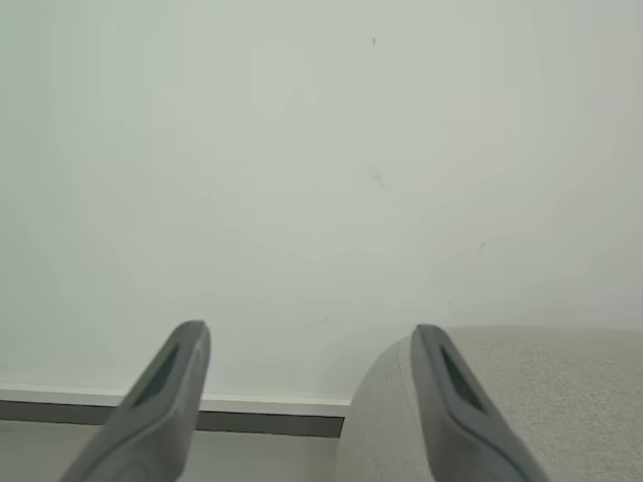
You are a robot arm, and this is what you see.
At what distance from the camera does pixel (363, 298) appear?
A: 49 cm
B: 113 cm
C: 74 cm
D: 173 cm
C
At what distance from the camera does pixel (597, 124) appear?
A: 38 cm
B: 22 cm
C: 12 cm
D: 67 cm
D
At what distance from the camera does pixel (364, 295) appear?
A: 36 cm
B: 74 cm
B
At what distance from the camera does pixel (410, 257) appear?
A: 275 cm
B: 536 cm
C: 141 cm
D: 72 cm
D
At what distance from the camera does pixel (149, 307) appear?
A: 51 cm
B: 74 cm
B
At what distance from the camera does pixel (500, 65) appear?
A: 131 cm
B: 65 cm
B
